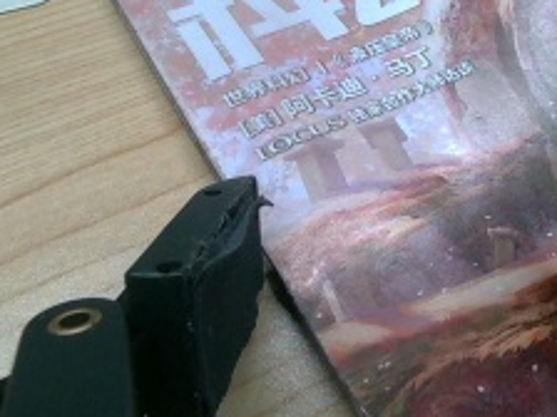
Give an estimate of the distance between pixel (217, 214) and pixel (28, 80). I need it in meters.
0.083 metres
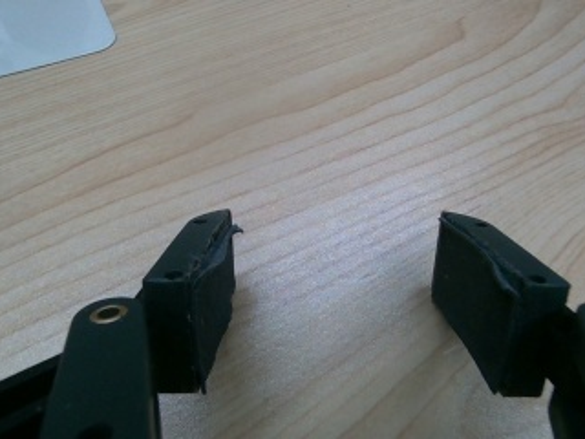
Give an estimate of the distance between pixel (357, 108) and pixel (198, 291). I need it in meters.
0.106 metres
